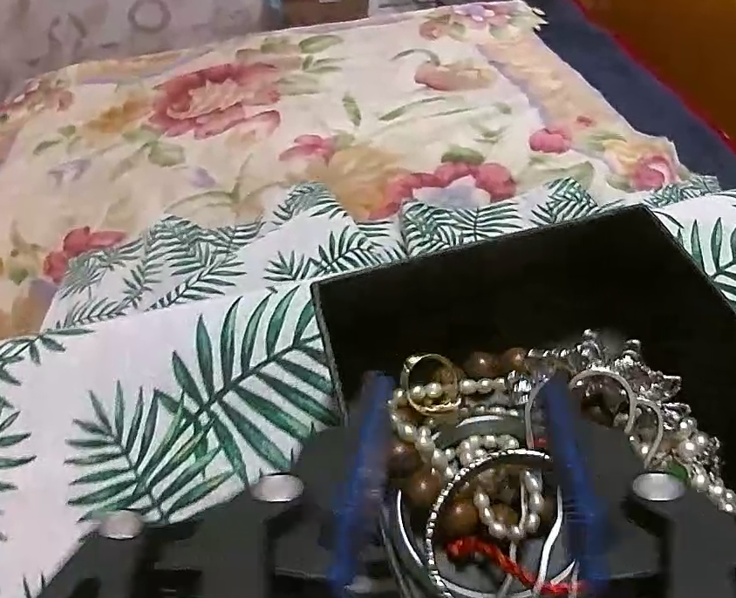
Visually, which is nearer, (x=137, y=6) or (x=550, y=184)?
(x=550, y=184)

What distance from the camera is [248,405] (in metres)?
0.209

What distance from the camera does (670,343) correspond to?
0.592ft

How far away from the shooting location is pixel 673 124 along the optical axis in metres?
0.809

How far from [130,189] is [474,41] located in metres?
0.781

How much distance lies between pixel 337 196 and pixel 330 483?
2.132ft

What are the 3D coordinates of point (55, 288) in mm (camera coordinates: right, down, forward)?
(-429, -4, 642)

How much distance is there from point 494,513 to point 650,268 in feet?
0.353

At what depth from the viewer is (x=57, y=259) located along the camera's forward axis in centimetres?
68.4

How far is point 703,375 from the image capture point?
6.48 inches

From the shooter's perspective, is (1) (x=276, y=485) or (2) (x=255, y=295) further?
(2) (x=255, y=295)

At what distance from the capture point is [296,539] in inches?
2.92

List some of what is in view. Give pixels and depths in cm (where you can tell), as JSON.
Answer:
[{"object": "gold ring", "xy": [431, 388]}, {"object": "black box", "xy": [514, 288], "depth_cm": 18.7}, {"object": "leaf-print cover", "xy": [121, 427], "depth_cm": 20.5}, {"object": "broad silver bangle", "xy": [470, 567]}]

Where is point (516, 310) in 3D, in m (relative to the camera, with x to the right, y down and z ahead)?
(0.055, 0.005, 0.194)

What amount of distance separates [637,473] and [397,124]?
838 millimetres

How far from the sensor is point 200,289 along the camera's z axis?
55.6 cm

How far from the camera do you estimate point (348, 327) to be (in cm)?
18.0

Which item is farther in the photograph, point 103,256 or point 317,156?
point 317,156
